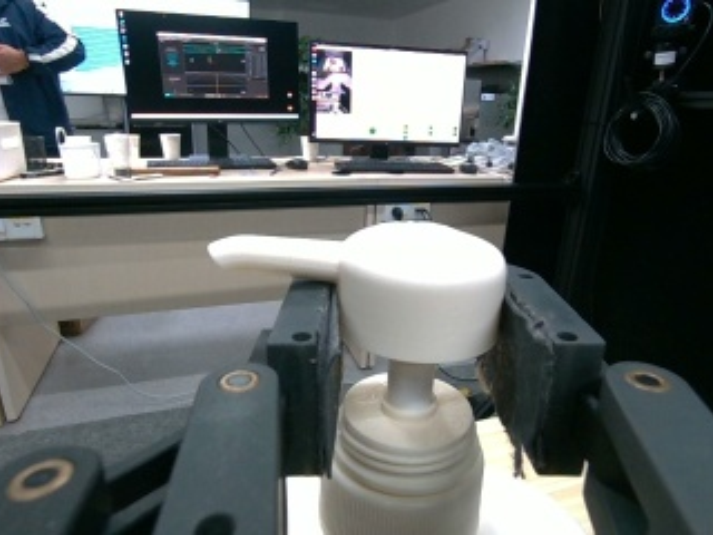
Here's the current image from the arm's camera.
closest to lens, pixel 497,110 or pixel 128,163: pixel 128,163
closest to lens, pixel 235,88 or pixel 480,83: pixel 235,88
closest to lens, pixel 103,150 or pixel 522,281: pixel 522,281
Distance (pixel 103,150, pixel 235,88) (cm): 55
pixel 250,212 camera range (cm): 159
